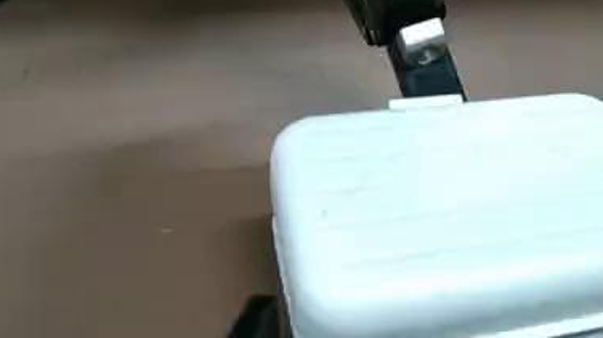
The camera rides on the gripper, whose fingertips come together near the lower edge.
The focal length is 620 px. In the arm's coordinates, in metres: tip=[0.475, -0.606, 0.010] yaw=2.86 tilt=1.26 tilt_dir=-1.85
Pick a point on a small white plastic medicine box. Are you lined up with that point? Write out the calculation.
Small white plastic medicine box: at (510, 233)
Spot straight below the gripper: (350, 330)
Offset right in the image: about 0.038 m
Offset up in the image: about 0.001 m
Image right, in the arm's axes = (cos(yaw), sin(yaw)) = (cos(2.86), sin(2.86)) = (-0.961, 0.278)
Image up, in the arm's axes = (-sin(yaw), cos(yaw)) = (-0.278, -0.961)
Move = offset right * image right + offset up * image up = 0.038 * (-0.961, 0.278) + 0.001 * (-0.278, -0.961) = (-0.037, 0.010) m
Goal = tip + move = (0.475, -0.606) + (-0.037, 0.010) = (0.438, -0.596) m
Distance to move = sqrt((-0.037)^2 + 0.010^2) = 0.038 m
Lined up (within 0.02 m)? 0.038 >= 0.02, so no
